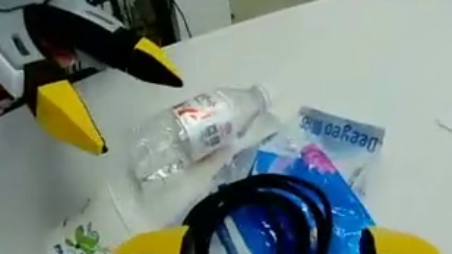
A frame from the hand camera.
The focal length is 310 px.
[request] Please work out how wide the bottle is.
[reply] 2.3 inches
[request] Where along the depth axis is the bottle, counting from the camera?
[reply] 11.2 inches
